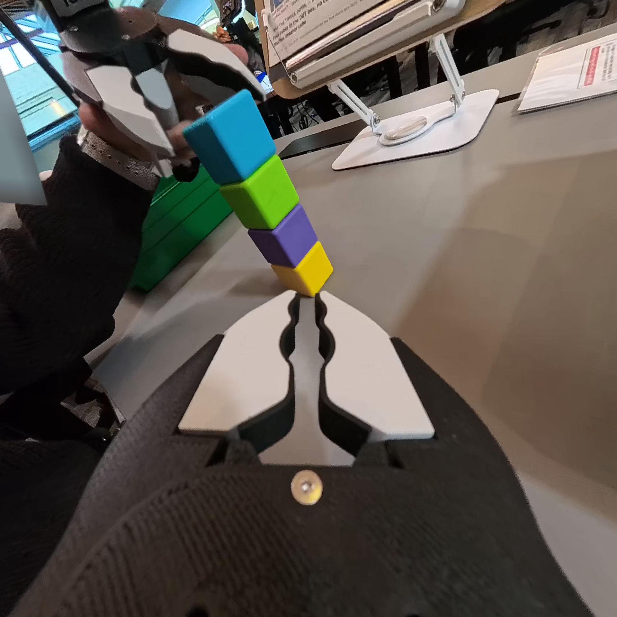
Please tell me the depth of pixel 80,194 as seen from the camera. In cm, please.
26.2 cm.
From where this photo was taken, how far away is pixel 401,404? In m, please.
0.072 m.
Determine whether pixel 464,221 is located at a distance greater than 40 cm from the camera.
Nope.
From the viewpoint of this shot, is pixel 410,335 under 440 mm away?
Yep.
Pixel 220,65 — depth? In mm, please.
196 mm.
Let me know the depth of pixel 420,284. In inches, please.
8.8 in.
